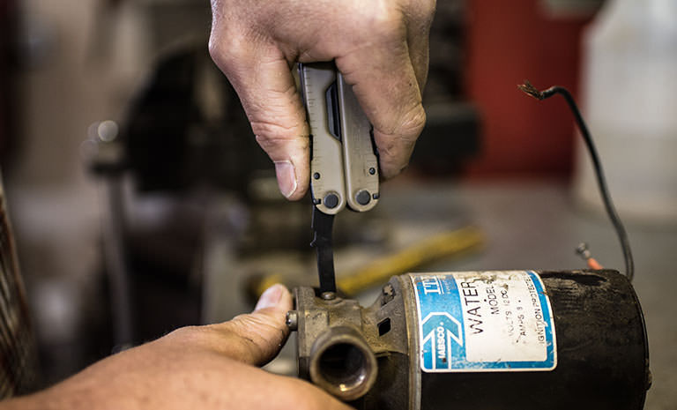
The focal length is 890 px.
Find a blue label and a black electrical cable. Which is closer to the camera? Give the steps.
Blue label: at (485, 322), depth ≈ 40.7 cm
Black electrical cable: at (595, 165), depth ≈ 49.3 cm
Comparison: 40.7 < 49.3
Closer: blue label
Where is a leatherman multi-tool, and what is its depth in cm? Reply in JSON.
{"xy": [336, 158], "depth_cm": 44.7}
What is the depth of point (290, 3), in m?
0.417
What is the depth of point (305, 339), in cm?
40.7
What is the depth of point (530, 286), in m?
0.420
